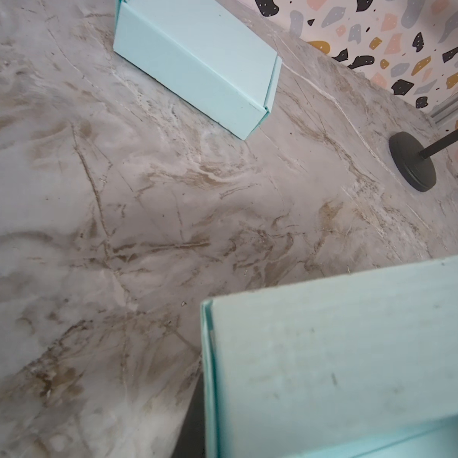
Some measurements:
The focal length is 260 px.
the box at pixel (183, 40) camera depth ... 228 mm
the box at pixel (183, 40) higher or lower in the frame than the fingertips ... higher
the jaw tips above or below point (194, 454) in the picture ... above
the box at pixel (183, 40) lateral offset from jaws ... left 29 mm
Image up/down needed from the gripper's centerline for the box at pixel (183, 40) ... up
